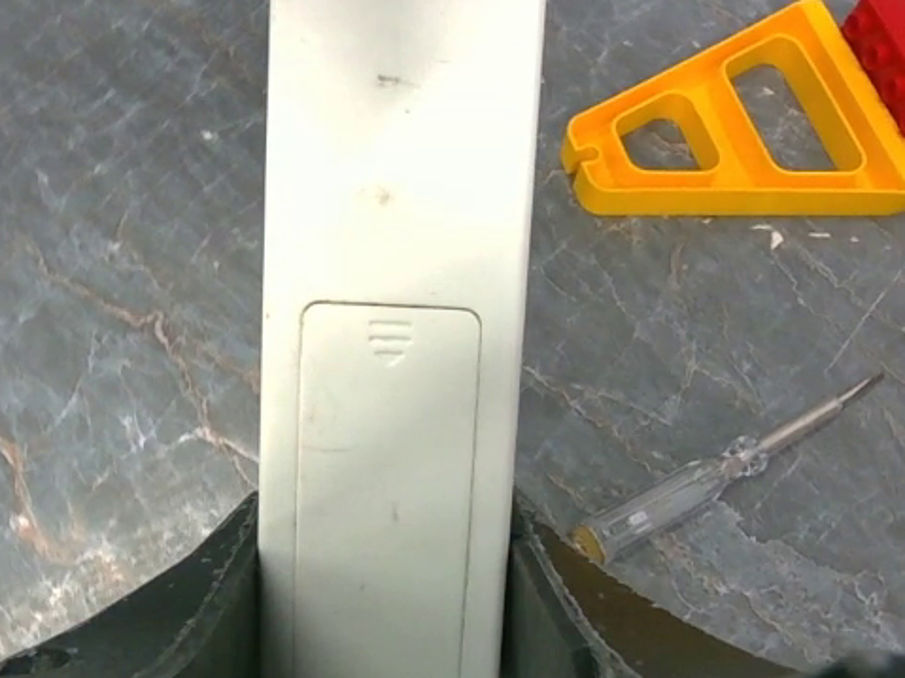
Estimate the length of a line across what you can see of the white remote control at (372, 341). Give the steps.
True span ≈ 3.4 cm
Endpoints: (264, 339), (521, 346)
Span in the image = √((521 - 264)² + (346 - 339)²) = 257 px
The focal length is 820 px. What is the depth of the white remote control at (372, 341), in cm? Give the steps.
Distance = focal length × true span / span in the image = 820 × 3.4 / 257 = 10.8 cm
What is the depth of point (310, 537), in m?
0.113
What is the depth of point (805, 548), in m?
0.268
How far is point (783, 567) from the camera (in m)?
0.266
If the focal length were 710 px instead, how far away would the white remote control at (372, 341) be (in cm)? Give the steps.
Distance = focal length × true span / span in the image = 710 × 3.4 / 257 = 9.4 cm
